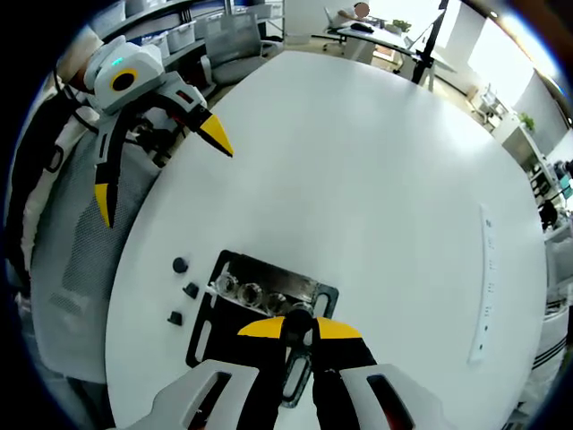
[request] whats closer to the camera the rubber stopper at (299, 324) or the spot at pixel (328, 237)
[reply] The rubber stopper at (299, 324).
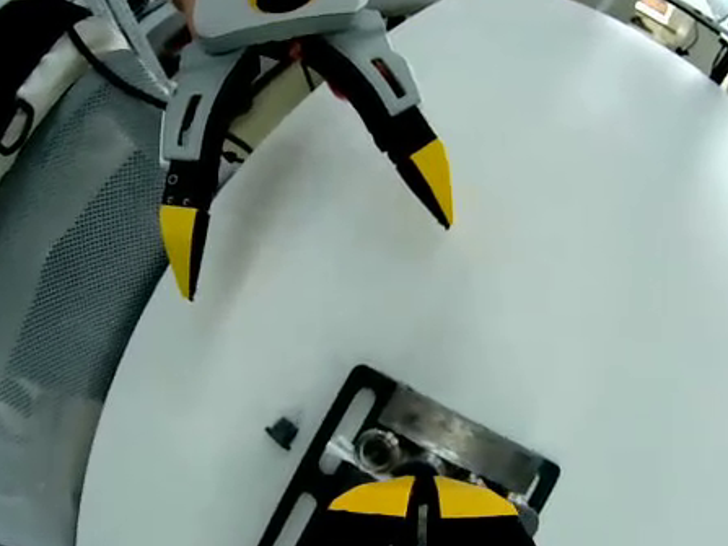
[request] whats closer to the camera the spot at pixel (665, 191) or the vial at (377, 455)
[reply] The vial at (377, 455).
